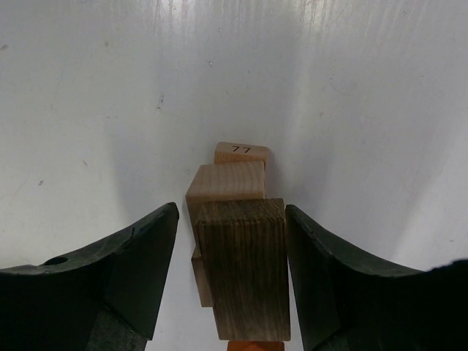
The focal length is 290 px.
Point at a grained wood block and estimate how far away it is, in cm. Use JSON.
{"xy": [243, 240], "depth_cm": 9.6}
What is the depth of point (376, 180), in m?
0.145
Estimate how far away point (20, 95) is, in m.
0.143
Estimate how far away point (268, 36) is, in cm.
12.2
